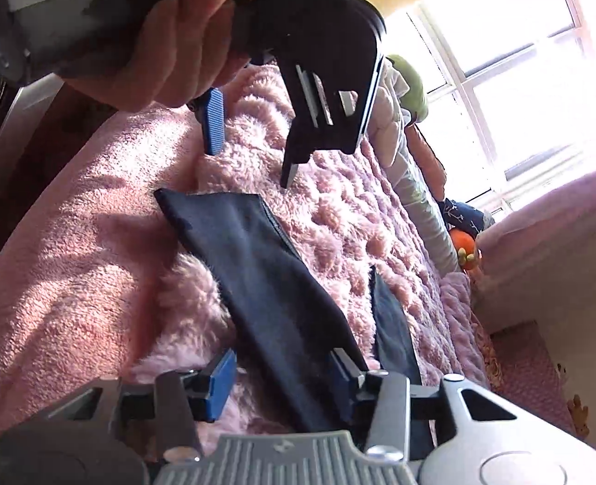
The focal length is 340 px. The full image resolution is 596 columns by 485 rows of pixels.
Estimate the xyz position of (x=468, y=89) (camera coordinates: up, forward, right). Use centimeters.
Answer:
(89.2, 167.3, 97.1)

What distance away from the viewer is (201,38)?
0.426 feet

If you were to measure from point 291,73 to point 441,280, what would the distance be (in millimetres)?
1318

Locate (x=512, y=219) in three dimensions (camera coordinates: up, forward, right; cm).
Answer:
(13.1, 141.7, 101.7)

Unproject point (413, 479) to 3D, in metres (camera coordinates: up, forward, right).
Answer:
(-0.040, 0.047, 0.020)

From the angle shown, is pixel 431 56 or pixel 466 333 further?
pixel 431 56

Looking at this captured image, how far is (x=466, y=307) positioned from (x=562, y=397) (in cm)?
112.8

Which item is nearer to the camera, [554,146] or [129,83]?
[129,83]

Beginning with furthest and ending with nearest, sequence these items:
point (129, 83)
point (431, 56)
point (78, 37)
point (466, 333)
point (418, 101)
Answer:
1. point (431, 56)
2. point (418, 101)
3. point (466, 333)
4. point (129, 83)
5. point (78, 37)

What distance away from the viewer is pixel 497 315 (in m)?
1.653

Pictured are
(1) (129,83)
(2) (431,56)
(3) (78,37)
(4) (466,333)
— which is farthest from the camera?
(2) (431,56)

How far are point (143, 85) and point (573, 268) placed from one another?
2.093 metres

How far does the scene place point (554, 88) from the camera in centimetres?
158.3

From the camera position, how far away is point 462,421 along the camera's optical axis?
0.062 metres

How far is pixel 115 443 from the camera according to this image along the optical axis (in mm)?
51

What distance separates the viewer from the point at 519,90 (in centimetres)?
164.4

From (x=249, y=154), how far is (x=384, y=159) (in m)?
0.847

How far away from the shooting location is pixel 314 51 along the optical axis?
0.126m

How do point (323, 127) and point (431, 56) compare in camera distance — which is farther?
point (431, 56)

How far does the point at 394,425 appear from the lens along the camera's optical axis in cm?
6.4

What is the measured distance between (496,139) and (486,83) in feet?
1.292

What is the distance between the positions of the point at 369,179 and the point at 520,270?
3.856 feet

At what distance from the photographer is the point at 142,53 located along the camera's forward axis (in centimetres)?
12.3
